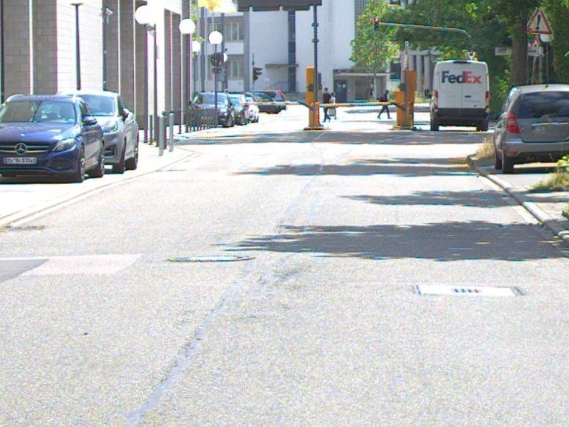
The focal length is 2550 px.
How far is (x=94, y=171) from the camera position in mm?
42058

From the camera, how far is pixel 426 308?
17.8 m

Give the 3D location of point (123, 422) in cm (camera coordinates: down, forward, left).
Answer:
(96, 1180, 74)

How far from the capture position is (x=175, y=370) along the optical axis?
13.9 meters

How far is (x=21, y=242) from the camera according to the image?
2671 centimetres

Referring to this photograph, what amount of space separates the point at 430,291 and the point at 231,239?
7.02 m

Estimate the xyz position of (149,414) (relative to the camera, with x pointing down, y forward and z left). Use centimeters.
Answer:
(94, 1213, 64)

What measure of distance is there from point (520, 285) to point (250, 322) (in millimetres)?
3918

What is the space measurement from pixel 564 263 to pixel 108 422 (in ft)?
37.1

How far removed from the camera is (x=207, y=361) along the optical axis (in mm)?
14327

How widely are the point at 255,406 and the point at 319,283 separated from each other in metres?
7.77

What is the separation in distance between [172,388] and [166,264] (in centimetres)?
943

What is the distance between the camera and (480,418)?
12.0 meters

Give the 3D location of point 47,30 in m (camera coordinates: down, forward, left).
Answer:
(-4.49, 63.04, 5.82)

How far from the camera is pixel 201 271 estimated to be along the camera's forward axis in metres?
21.4

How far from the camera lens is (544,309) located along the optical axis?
58.3 feet

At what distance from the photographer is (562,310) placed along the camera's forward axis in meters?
17.9
